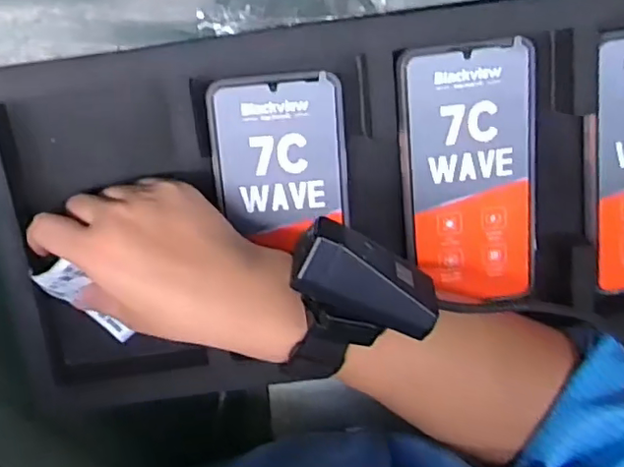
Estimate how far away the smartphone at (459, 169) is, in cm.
35.6
